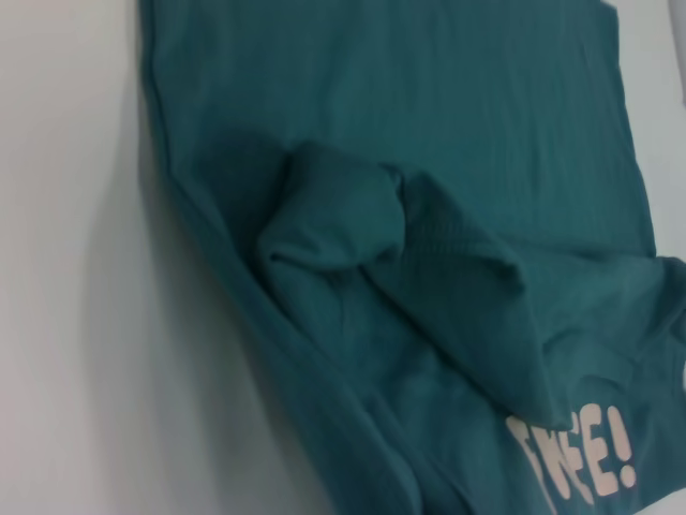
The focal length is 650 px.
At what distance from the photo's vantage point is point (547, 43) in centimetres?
50.6

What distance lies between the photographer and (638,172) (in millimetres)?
608

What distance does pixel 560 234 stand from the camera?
45.6cm

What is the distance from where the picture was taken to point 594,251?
19.19 inches

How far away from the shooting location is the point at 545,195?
0.448 metres

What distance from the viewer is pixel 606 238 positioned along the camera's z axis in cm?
51.6

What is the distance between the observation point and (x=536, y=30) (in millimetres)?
493

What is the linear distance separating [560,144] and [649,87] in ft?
1.099

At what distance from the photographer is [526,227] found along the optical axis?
419mm

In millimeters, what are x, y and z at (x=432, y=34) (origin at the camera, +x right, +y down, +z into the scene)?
(55, -129, 372)

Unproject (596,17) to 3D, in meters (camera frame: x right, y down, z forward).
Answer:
(0.237, -0.222, 0.599)

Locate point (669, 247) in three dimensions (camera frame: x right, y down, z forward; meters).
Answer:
(0.341, -0.015, 0.675)

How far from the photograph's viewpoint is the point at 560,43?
1.723 feet

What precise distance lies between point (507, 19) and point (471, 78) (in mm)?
87
